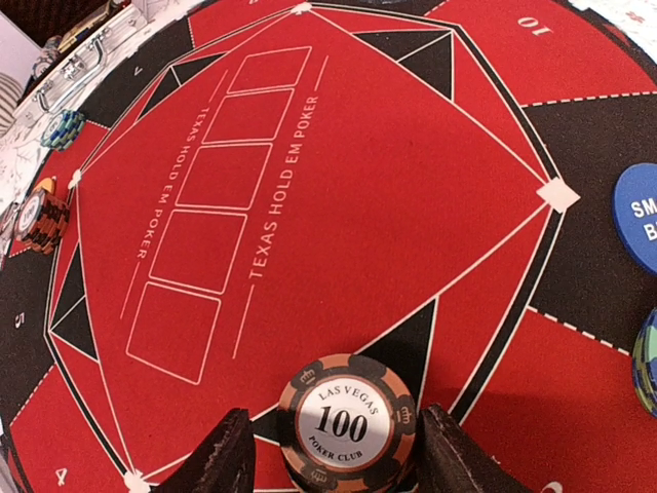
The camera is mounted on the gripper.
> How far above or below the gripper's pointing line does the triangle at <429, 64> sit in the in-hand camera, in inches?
up by 4.0
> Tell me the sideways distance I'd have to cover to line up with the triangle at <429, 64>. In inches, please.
right by 1.9
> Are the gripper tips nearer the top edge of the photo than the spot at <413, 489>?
yes
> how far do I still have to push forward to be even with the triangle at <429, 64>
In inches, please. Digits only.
4.4
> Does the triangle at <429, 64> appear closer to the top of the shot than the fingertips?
yes
